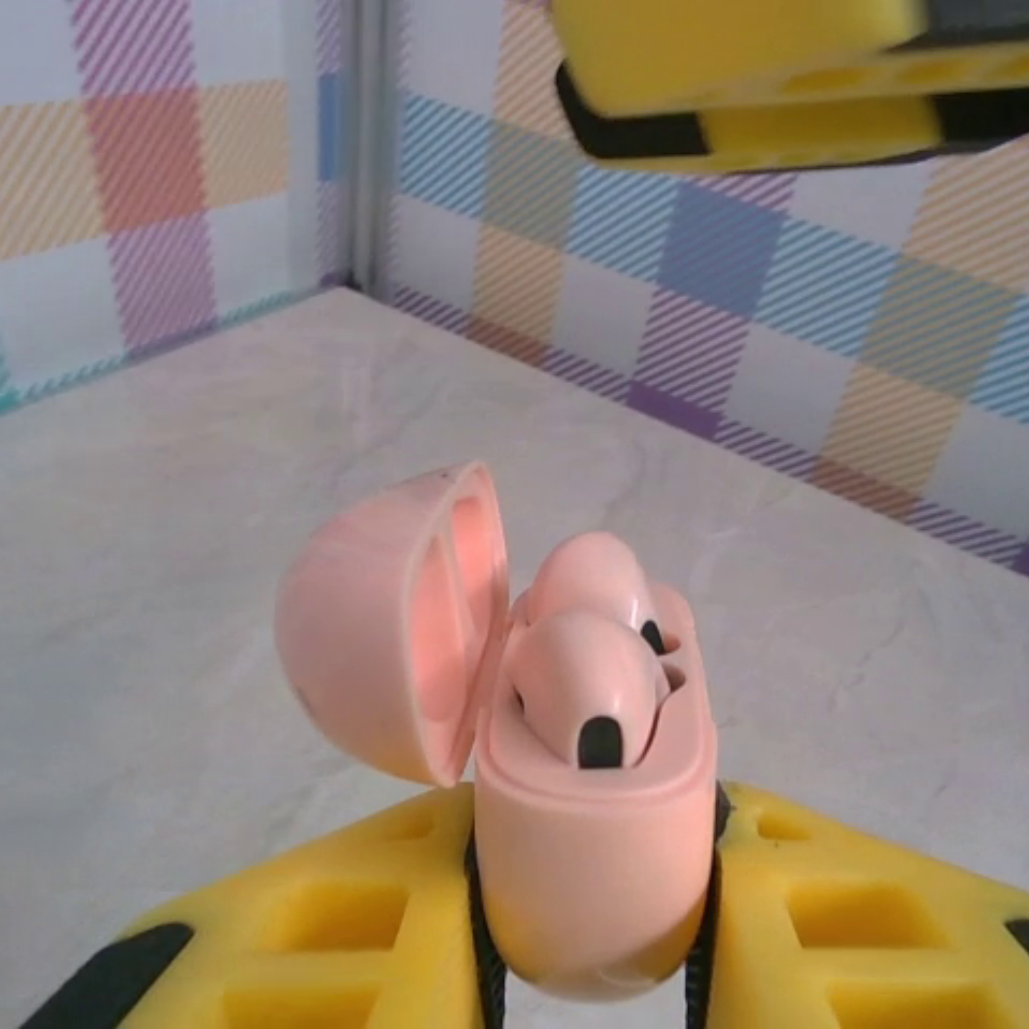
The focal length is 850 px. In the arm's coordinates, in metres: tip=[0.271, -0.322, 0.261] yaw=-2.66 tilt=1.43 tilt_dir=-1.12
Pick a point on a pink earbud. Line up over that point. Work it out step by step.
Pink earbud: pixel (585, 675)
Going straight down, the gripper lands at: (596, 835)
Error right in the image ≈ -0.006 m
Error up in the image ≈ -0.005 m (measured parallel to the ground, though from here the point appears above the landing spot)
Image right, in the arm's axes = (cos(yaw), sin(yaw)) = (cos(-2.66), sin(-2.66)) = (-0.886, -0.463)
Image up, in the arm's axes = (-sin(yaw), cos(yaw)) = (0.463, -0.886)
Move = error right × image right + error up × image up = -0.006 × (-0.886, -0.463) + (-0.005) × (0.463, -0.886) = (0.003, 0.007) m
Goal = tip + move = (0.271, -0.322) + (0.003, 0.007) = (0.274, -0.315) m
Length of the move = √(0.003² + 0.007²) = 0.008 m
Lined up already (within 0.02 m)? 0.008 < 0.02, so yes
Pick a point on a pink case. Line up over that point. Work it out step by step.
Pink case: pixel (398, 619)
Going straight down, the gripper lands at: (596, 835)
Error right in the image ≈ -0.022 m
Error up in the image ≈ -0.005 m (measured parallel to the ground, though from here the point appears above the landing spot)
Image right, in the arm's axes = (cos(yaw), sin(yaw)) = (cos(-2.66), sin(-2.66)) = (-0.886, -0.463)
Image up, in the arm's axes = (-sin(yaw), cos(yaw)) = (0.463, -0.886)
Move = error right × image right + error up × image up = -0.022 × (-0.886, -0.463) + (-0.005) × (0.463, -0.886) = (0.017, 0.015) m
Goal = tip + move = (0.271, -0.322) + (0.017, 0.015) = (0.288, -0.307) m
Length of the move = √(0.017² + 0.015²) = 0.023 m
Lined up already (within 0.02 m)? 0.023 ≥ 0.02, so no
